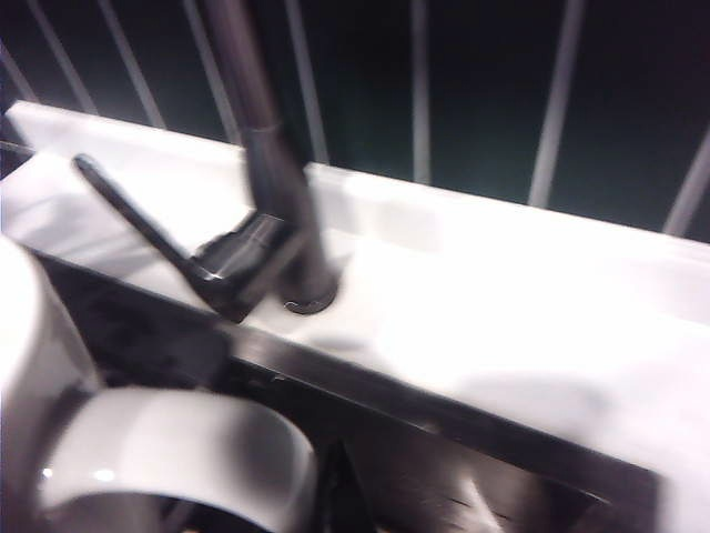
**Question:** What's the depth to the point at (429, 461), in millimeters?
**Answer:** 286

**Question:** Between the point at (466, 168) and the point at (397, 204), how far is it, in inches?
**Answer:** 2.3

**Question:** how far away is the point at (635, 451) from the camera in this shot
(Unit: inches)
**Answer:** 10.9

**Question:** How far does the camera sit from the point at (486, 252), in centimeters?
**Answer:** 36.3

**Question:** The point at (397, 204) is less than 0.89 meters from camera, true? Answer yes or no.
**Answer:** Yes

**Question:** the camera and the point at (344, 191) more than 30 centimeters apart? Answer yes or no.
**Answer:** Yes

